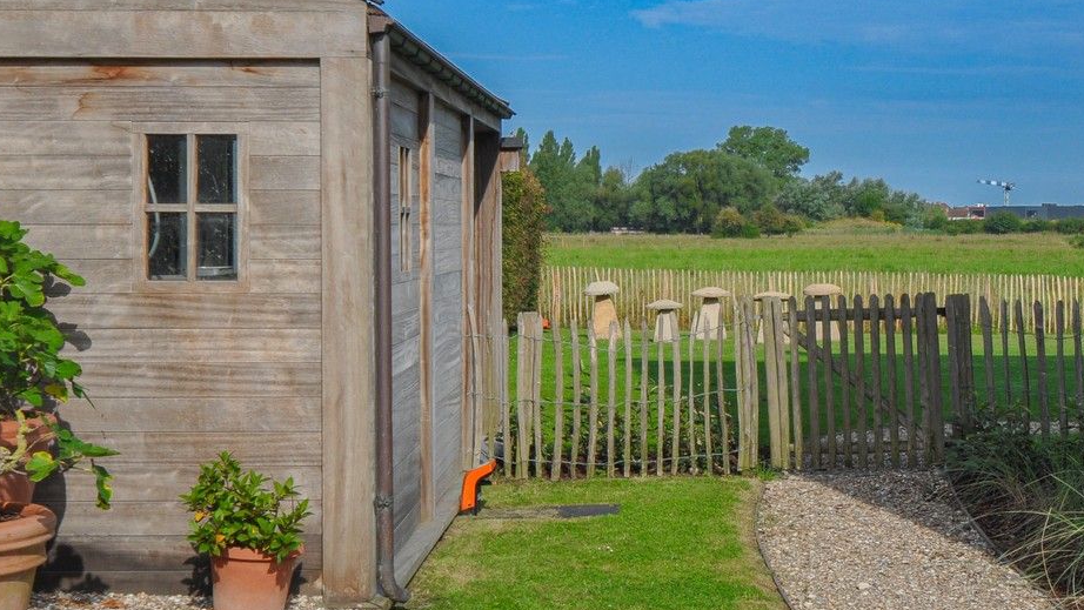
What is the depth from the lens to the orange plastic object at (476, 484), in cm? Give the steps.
Opposite edges: (490, 459), (465, 514)
True size across the view ≈ 41.7 cm
Size in the image = √((490 − 465)² + (514 − 459)²) = 60 px
Focal length ≈ 1450 px
Distance = focal length × true size / size in the image = 1450 × 41.7 / 60 = 1007.8 cm
